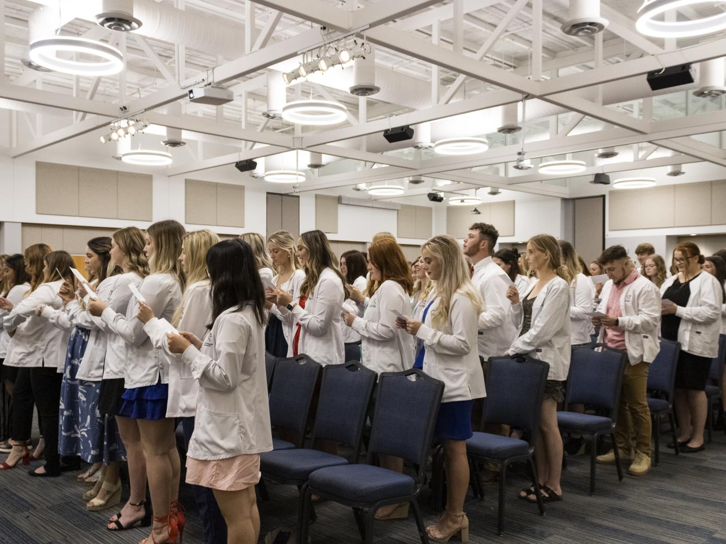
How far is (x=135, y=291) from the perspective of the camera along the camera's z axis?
2745 mm

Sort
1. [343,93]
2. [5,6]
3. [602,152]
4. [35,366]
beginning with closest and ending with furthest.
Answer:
[35,366]
[5,6]
[602,152]
[343,93]

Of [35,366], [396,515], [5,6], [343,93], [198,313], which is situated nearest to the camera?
[198,313]

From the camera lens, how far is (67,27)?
339 inches

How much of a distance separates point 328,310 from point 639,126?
6.21 meters

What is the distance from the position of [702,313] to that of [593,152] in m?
8.99

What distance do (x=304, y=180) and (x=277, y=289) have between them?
812 centimetres

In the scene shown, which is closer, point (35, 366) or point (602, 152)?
point (35, 366)

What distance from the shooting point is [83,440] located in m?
4.03

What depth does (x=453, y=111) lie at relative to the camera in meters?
7.45

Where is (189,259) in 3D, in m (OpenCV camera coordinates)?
(-0.80, -0.06, 2.92)

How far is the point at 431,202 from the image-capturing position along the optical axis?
17.1 m

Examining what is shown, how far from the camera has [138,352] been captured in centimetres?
313

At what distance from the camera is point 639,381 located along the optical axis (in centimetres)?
450

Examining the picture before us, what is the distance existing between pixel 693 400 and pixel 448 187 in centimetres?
880

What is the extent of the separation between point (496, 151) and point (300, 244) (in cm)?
699

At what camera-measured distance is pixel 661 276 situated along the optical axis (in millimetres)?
6747

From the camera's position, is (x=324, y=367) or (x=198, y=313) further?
(x=324, y=367)

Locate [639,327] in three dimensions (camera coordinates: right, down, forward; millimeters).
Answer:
(1951, 396, 4483)

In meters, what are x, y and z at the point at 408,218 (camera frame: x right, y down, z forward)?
(1.18, -1.39, 16.34)

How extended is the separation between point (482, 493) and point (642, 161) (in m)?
8.63

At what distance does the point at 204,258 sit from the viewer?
2.92m

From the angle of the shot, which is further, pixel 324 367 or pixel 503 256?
pixel 503 256
